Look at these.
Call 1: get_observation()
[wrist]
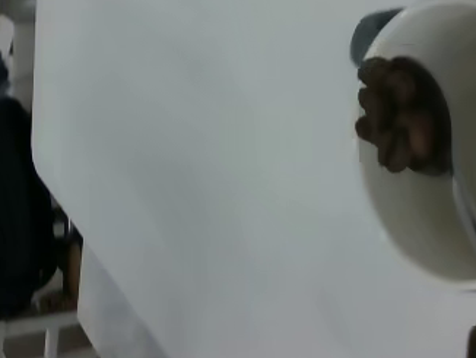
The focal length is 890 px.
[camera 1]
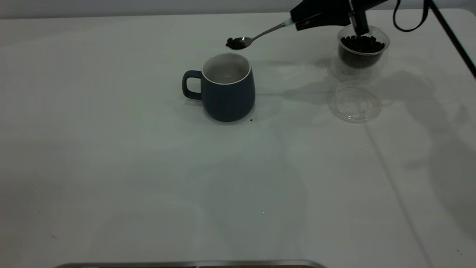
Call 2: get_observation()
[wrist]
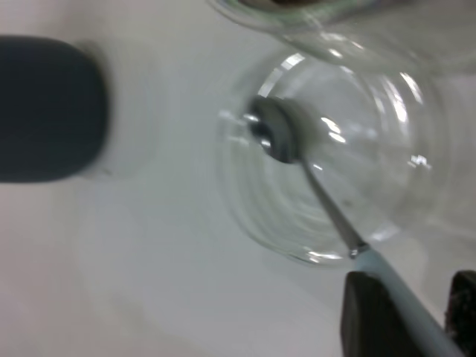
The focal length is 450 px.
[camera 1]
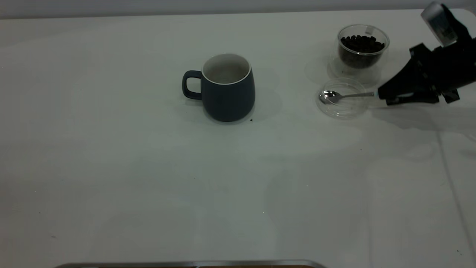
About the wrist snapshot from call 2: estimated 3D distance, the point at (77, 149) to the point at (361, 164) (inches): 7.0
